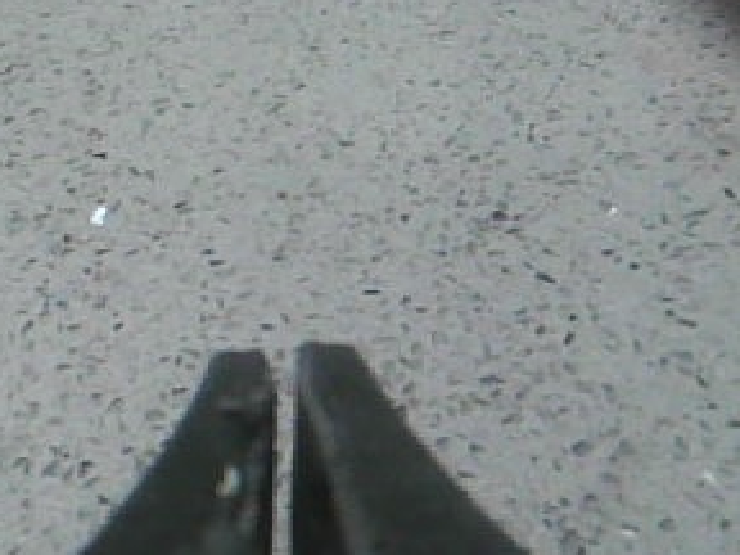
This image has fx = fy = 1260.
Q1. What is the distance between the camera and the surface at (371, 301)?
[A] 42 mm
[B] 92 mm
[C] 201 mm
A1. [C]

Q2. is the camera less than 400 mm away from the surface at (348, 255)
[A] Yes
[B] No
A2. [A]

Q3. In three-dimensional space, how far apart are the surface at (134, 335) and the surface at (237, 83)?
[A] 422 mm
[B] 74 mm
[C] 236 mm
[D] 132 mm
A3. [B]

